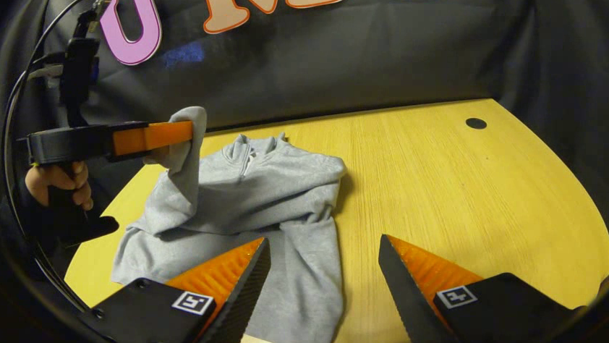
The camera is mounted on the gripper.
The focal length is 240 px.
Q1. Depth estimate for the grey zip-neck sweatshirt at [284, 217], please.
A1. Around 33.3 cm

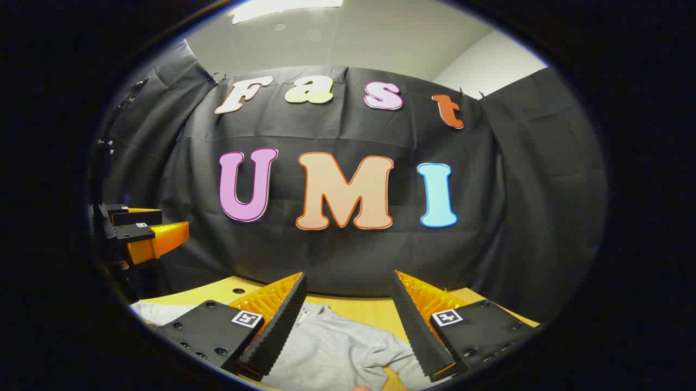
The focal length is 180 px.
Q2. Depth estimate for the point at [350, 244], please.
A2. Around 63.5 cm

